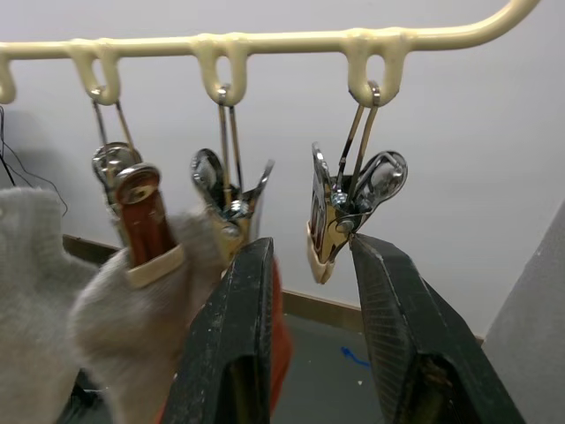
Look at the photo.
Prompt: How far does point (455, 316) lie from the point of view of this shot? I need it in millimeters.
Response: About 67 mm

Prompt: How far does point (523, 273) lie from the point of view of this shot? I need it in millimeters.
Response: About 791 mm

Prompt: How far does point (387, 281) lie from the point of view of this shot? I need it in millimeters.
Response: About 74 mm

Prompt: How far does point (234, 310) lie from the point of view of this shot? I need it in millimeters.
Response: About 69 mm

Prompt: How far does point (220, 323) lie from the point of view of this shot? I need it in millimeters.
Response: About 67 mm

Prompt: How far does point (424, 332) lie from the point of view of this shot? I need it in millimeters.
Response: About 63 mm

